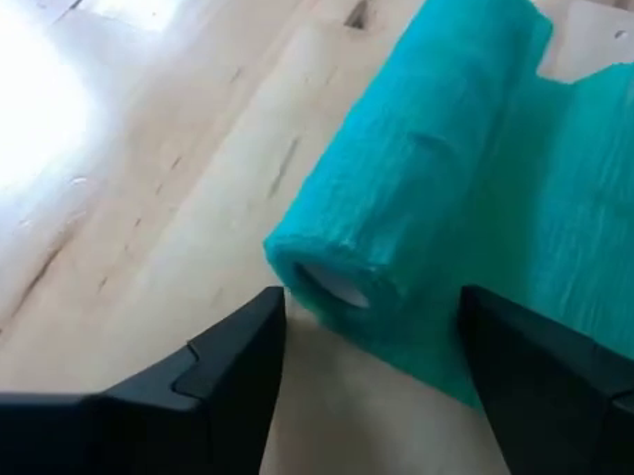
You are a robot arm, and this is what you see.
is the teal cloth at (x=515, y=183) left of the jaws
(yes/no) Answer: no
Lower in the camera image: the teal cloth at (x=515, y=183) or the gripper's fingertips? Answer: the gripper's fingertips
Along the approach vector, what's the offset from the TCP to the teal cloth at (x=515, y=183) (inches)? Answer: 1.0
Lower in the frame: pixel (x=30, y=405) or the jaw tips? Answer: pixel (x=30, y=405)
